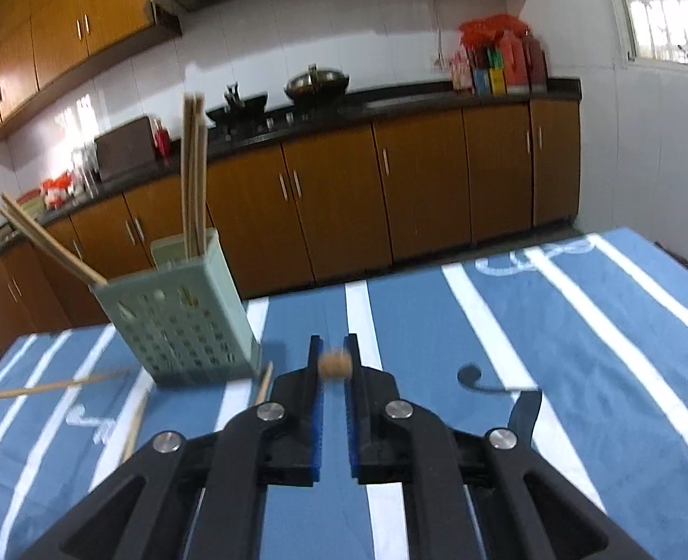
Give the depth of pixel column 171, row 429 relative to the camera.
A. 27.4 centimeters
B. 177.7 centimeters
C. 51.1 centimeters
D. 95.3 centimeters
A
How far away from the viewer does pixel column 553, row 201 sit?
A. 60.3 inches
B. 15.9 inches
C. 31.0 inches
A
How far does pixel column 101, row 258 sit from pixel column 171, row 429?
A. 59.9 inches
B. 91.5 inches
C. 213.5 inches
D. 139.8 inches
A
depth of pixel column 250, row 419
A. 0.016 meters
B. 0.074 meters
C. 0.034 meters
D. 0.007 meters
B
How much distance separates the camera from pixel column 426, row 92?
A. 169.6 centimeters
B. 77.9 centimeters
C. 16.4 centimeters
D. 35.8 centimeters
A
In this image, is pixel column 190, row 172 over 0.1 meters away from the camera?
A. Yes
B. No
A
